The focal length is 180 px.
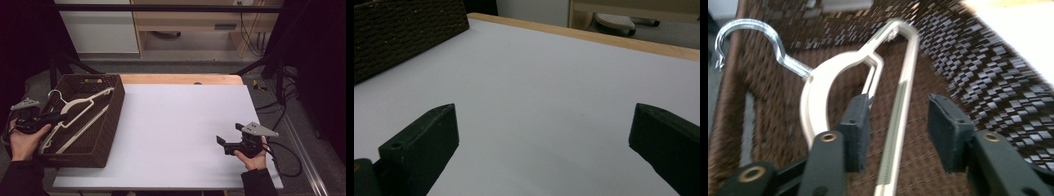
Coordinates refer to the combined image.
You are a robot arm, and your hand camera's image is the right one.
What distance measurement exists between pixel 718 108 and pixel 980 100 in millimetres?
268

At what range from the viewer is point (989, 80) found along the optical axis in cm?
21.4

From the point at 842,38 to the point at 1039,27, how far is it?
0.52 meters

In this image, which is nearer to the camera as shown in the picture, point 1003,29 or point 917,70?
point 917,70

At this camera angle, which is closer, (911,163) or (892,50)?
(911,163)

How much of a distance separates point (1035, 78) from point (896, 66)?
0.20 metres

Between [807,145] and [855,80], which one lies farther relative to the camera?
[855,80]

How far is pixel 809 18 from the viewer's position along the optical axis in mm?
278

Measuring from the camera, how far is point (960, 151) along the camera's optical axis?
75 millimetres

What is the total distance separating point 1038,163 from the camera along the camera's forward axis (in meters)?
0.18

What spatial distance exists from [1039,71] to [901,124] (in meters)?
0.15

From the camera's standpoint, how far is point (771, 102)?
206 millimetres

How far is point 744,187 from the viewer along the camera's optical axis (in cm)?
5.1

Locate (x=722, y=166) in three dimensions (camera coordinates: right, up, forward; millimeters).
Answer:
(-95, -41, 106)

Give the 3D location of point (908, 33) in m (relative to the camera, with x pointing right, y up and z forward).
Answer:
(0.052, 0.122, 0.336)

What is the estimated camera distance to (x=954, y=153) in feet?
0.25

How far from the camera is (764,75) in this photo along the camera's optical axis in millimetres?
204

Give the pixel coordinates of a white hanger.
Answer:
(831, 77)
